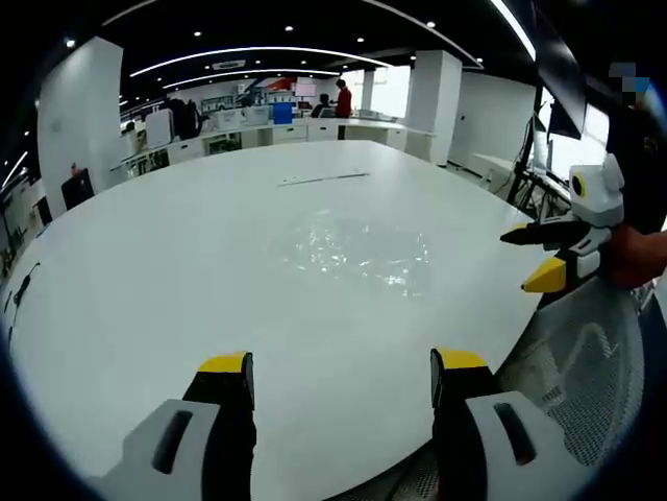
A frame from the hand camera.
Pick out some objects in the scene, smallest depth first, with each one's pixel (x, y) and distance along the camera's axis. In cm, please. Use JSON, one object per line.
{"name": "clear plastic bag", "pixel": [368, 254], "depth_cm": 33.3}
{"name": "blue box", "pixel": [282, 114], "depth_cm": 196.7}

